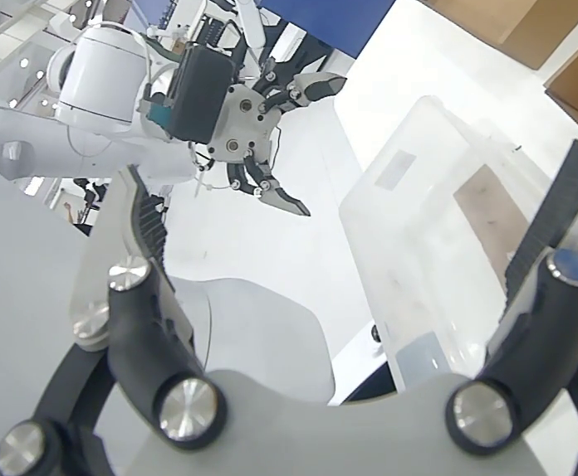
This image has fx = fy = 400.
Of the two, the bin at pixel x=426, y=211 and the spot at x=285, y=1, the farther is the spot at x=285, y=1.
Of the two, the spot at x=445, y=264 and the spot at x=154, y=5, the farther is the spot at x=154, y=5.
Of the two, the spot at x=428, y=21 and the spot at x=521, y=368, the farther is the spot at x=428, y=21.
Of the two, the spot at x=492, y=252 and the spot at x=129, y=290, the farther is the spot at x=492, y=252.
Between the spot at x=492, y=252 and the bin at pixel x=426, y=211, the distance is one hundred fifteen millimetres.
